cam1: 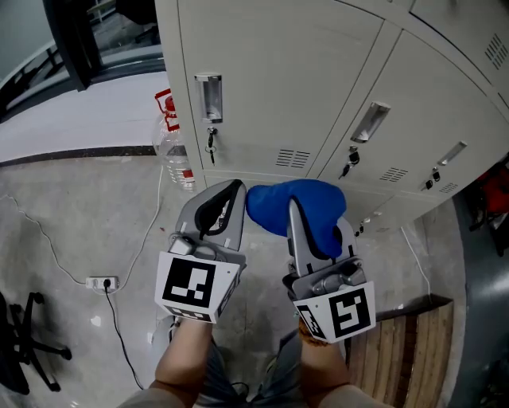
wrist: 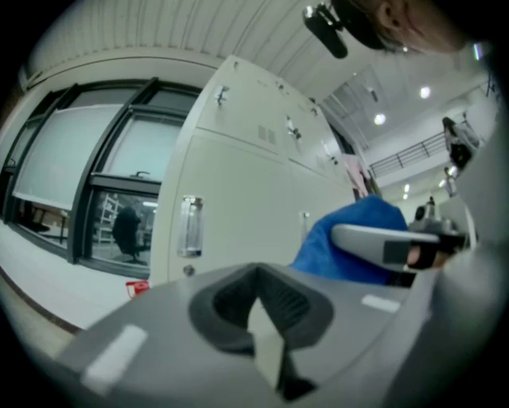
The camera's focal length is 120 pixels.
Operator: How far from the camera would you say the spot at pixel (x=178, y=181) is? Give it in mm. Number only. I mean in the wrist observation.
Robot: 205
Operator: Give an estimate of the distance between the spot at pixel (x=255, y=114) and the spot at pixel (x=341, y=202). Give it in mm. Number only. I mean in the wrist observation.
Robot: 540
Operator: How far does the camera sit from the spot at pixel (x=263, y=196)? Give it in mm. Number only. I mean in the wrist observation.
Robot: 290
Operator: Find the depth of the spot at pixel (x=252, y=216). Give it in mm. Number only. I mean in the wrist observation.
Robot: 262
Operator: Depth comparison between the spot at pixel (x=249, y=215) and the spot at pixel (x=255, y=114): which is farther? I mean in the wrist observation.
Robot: spot at pixel (x=255, y=114)
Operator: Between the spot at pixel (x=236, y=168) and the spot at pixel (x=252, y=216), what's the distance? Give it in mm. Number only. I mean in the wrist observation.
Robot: 117
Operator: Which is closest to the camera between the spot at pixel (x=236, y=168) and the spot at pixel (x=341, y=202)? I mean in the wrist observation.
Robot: spot at pixel (x=236, y=168)
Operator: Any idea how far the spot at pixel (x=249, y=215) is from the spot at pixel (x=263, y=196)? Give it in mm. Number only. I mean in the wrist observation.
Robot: 60
